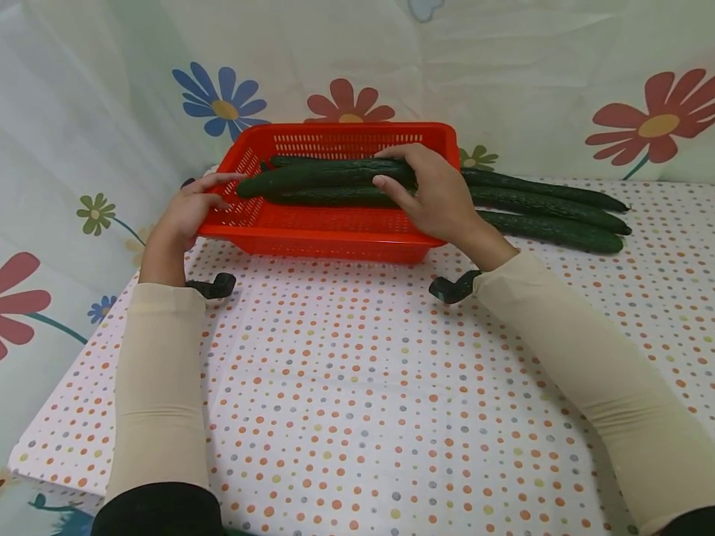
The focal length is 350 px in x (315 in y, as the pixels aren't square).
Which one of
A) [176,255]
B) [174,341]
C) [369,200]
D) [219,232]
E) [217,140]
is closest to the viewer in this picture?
[174,341]

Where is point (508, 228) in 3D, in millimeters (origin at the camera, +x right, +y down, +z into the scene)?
(222, -64, 522)

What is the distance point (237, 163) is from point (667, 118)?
0.606m

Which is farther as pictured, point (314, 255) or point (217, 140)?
point (217, 140)

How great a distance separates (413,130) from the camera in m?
0.555

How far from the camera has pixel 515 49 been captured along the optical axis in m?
0.429

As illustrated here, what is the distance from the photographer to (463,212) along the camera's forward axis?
0.374 metres

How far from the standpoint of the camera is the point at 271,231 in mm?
565

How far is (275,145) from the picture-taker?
624mm

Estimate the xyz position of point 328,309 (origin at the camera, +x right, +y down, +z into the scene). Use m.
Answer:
(-0.041, 0.064, 0.493)

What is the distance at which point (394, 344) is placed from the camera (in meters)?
0.448

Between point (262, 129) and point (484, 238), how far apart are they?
437mm

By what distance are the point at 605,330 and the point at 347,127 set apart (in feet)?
1.567

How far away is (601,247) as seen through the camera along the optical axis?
47.8 cm

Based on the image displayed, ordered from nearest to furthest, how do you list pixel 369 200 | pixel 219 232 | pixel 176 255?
pixel 176 255
pixel 219 232
pixel 369 200

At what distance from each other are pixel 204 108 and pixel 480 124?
0.452m

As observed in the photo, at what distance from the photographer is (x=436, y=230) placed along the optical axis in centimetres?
37.5

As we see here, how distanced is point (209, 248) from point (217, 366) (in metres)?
0.231

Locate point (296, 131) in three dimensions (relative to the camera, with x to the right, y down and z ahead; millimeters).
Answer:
(-103, -257, 599)

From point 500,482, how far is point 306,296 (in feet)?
1.078

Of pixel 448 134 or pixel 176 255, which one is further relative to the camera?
pixel 448 134

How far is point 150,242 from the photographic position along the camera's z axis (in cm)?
43.5

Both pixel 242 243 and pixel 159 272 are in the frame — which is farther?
pixel 242 243
